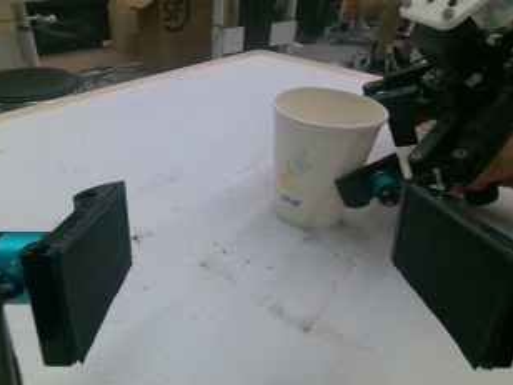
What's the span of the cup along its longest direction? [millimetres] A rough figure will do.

around 96 mm

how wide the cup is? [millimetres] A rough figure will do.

around 57 mm

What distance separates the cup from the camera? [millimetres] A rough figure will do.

around 254 mm

